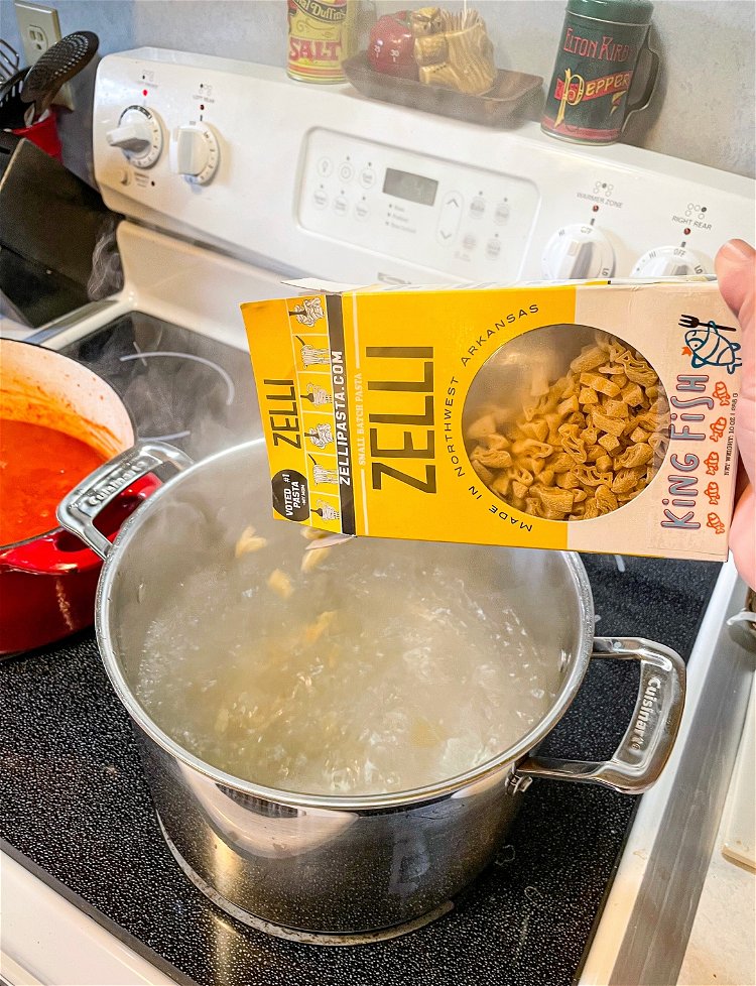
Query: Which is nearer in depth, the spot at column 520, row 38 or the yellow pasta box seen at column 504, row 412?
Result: yellow pasta box seen at column 504, row 412
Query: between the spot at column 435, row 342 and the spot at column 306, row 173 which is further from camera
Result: spot at column 306, row 173
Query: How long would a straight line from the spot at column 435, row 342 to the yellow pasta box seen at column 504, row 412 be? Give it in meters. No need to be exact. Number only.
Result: 0.05
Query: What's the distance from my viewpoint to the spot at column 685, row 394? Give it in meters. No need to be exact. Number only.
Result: 0.48
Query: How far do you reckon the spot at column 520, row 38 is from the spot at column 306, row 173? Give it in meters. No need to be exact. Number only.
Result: 0.16
